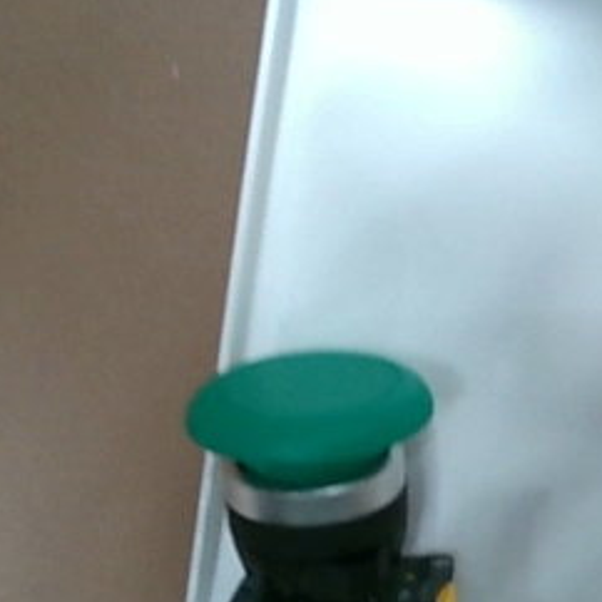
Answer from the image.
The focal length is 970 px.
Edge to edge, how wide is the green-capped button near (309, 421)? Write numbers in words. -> Forty-nine millimetres.
